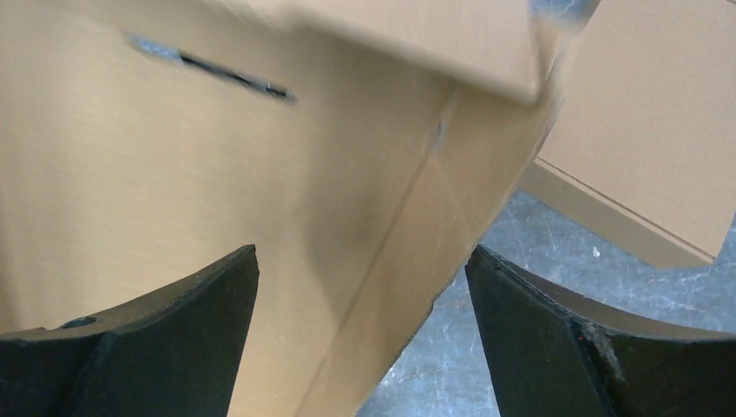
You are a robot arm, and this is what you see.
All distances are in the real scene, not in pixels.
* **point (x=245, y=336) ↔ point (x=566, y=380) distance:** 10.0 cm
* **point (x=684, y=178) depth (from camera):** 31.9 cm
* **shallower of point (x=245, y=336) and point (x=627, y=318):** point (x=627, y=318)
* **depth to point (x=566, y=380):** 7.7 cm
